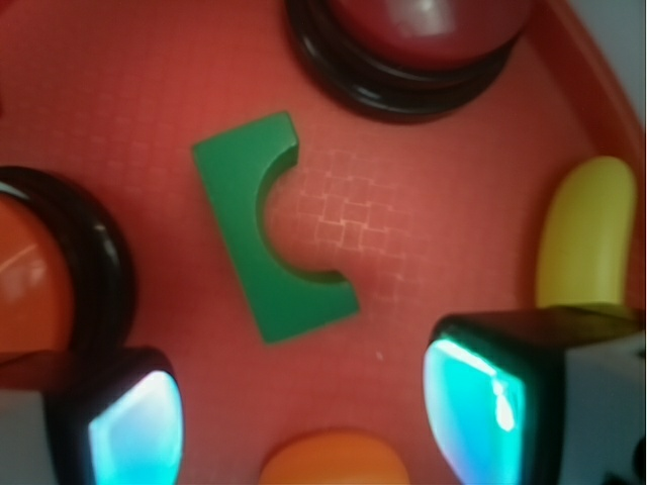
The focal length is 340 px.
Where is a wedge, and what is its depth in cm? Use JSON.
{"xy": [334, 460], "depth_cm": 11.5}
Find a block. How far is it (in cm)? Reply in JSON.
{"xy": [254, 243], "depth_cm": 9.1}
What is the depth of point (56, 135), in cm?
11.6
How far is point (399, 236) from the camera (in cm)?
12.6
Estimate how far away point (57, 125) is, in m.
0.116
